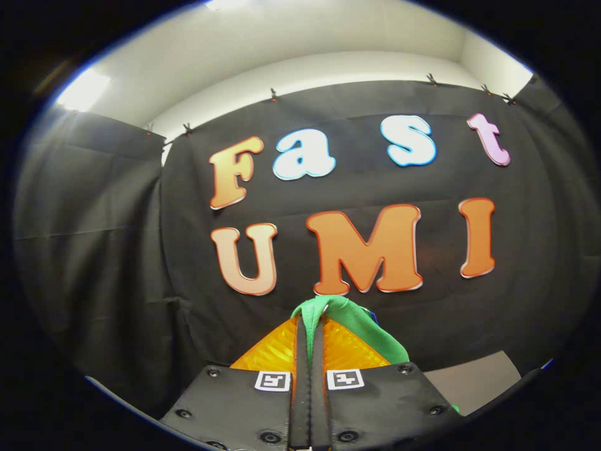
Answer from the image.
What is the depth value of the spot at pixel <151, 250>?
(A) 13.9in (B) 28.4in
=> B
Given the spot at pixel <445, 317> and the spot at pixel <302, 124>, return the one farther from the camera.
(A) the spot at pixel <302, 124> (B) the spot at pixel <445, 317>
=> A
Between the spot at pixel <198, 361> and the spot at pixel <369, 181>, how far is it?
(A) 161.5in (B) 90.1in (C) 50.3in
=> C
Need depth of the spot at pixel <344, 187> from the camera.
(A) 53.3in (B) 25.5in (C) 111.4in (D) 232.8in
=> B
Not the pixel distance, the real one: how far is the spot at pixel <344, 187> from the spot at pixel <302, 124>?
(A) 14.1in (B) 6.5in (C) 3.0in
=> A
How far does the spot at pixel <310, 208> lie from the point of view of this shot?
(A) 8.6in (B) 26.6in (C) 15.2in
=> B
